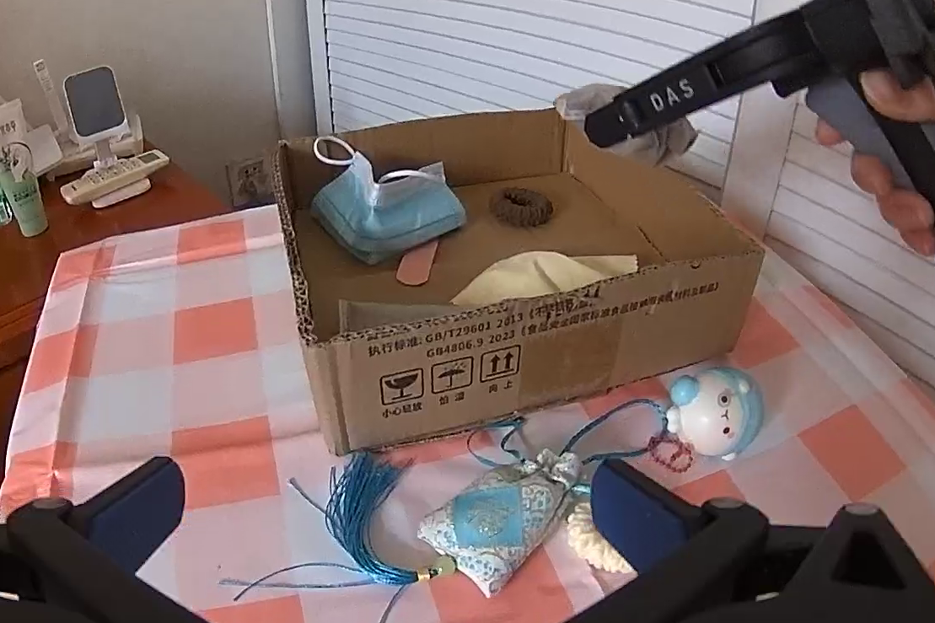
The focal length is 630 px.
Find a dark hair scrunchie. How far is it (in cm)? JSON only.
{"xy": [522, 206], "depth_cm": 44.5}
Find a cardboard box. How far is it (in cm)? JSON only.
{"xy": [529, 357], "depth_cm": 29.6}
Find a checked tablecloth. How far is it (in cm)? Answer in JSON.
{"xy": [193, 330], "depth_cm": 39.9}
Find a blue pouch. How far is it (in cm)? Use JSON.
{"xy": [385, 213], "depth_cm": 40.0}
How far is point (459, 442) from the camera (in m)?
0.316
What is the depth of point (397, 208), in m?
0.406
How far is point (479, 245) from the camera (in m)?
0.432
